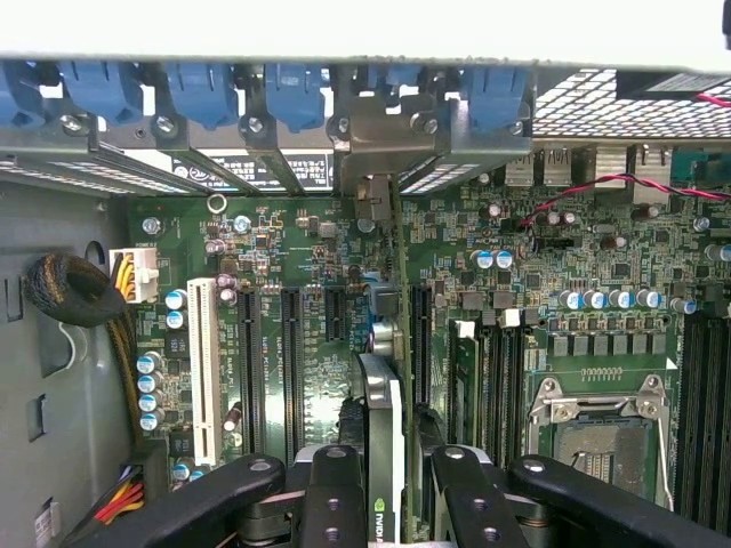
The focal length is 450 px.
From the camera, how far is the green motherboard at (x=297, y=262)? 0.214 m
Distance of the point at (x=707, y=129) from the lens? 0.172 m
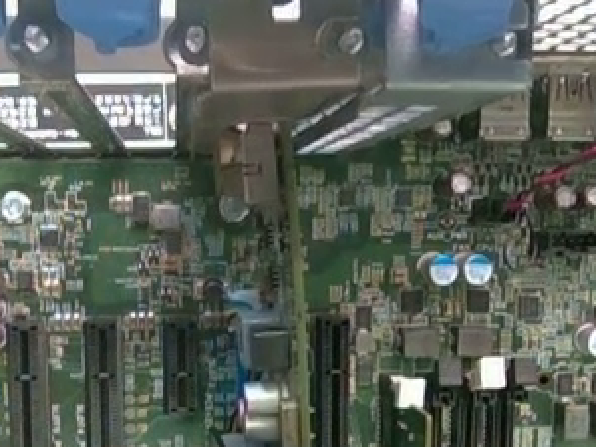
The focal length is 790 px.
From the camera, how far is the point at (x=465, y=358)? 0.218 m
Distance of the green motherboard at (x=549, y=267) from the lens? 0.226 m
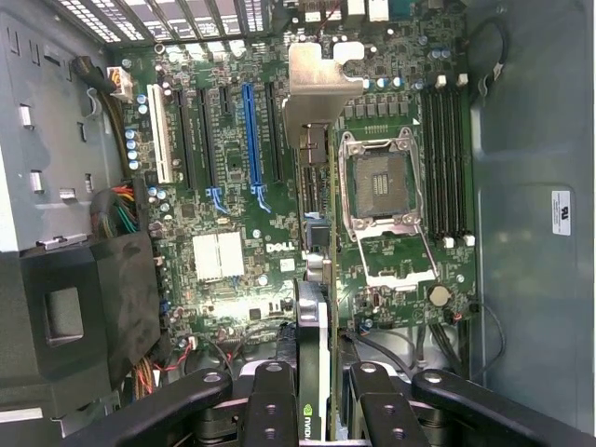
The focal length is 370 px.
From the camera, how far is the point at (x=212, y=158)? 0.338 m
Distance of the point at (x=116, y=181) from the lens? 0.322 m
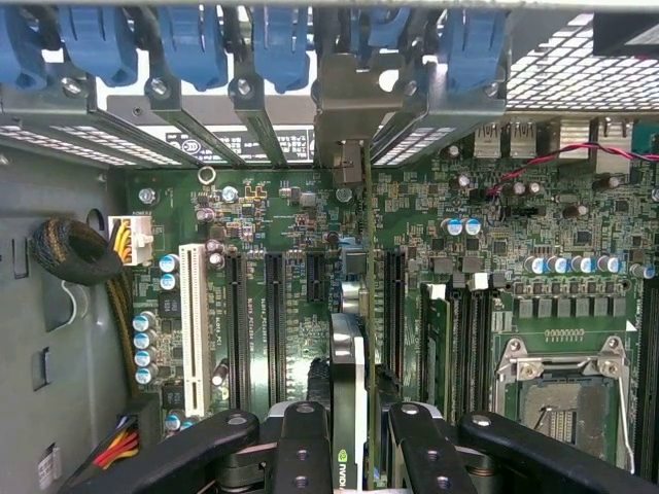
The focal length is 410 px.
From the camera, how far is the motherboard at (x=257, y=205)? 0.208 m
Distance of the CPU socket at (x=561, y=396) from the lens? 0.221 m
